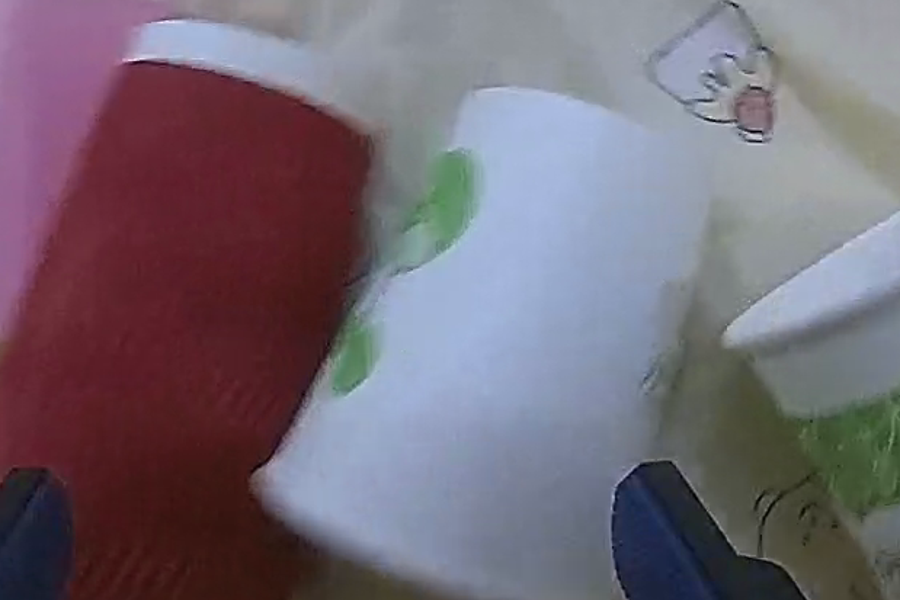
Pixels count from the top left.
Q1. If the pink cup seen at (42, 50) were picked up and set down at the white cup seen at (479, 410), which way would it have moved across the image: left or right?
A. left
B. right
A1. B

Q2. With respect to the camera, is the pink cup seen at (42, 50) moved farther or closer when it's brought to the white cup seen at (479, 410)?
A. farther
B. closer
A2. B

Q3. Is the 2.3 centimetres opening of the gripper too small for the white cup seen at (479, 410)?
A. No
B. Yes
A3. B

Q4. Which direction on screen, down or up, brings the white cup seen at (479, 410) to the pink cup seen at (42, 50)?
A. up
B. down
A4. A

